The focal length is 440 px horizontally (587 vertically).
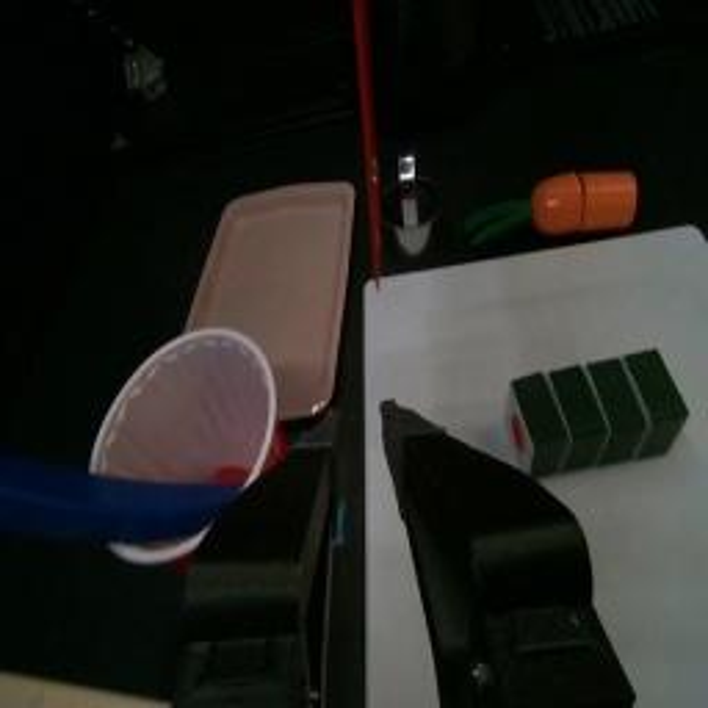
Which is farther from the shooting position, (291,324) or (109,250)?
(109,250)

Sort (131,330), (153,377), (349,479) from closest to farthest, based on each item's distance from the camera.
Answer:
(153,377)
(349,479)
(131,330)

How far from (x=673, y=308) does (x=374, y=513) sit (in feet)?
0.824

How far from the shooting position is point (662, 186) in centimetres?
38.0

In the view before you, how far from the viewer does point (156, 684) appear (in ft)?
0.893

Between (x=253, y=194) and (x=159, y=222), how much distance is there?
0.118 m

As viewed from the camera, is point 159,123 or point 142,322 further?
point 159,123

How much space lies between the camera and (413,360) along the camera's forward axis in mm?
344

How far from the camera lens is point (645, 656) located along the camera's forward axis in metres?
0.228

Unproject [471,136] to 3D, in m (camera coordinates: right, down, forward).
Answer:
(0.125, -0.176, 0.459)

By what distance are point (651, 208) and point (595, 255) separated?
0.221ft

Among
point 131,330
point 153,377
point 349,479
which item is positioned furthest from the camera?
point 131,330

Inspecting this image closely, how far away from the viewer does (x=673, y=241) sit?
0.348 m

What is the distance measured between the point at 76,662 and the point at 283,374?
205 millimetres

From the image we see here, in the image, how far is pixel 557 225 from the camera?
1.195 ft

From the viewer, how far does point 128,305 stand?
44.0 centimetres

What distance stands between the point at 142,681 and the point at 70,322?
0.295m

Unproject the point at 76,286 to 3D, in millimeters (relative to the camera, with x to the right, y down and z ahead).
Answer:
(-304, -58, 471)

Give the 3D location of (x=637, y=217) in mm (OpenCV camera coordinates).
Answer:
(245, -91, 370)

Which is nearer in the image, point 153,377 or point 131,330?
point 153,377

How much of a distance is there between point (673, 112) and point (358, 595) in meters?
0.451

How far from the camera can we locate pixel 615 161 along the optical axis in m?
0.403

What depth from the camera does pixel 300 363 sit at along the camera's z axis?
364 millimetres
